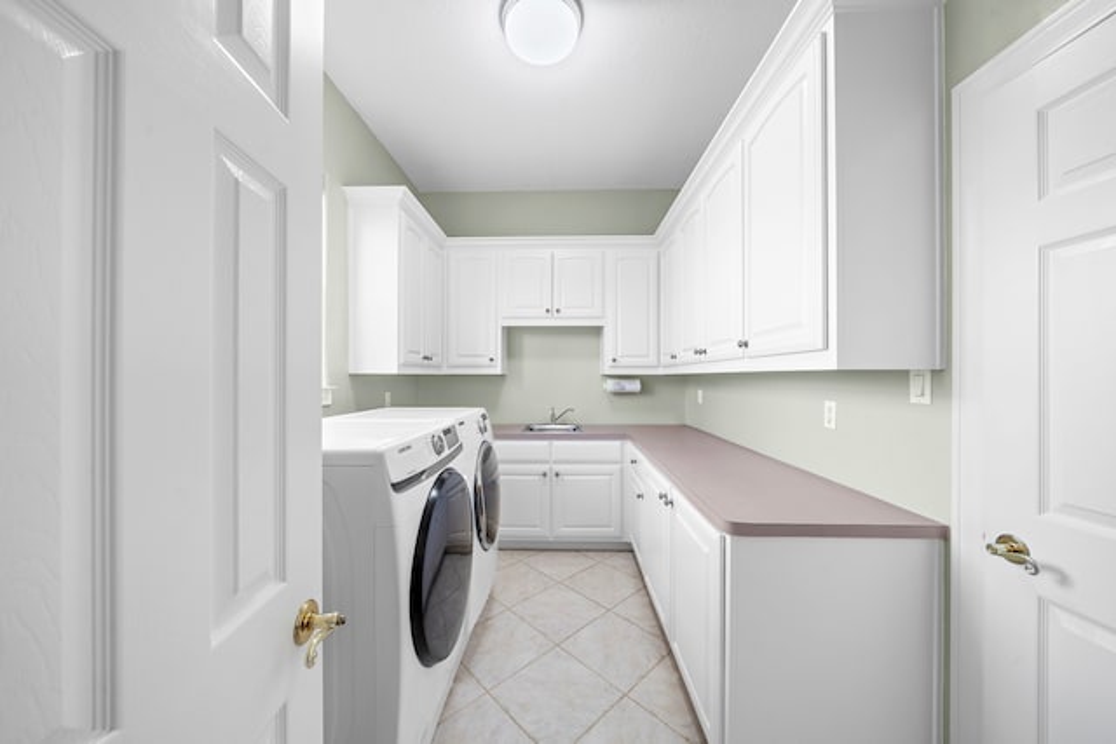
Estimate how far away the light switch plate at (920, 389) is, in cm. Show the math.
Opposite edges: (920, 370), (920, 404)
Real size ≈ 9.8 cm
Size in pixels = 404 - 370 = 34 px
Focal length ≈ 440 px
Distance = focal length * real size / size in pixels = 440 * 9.8 / 34 = 126.8 cm
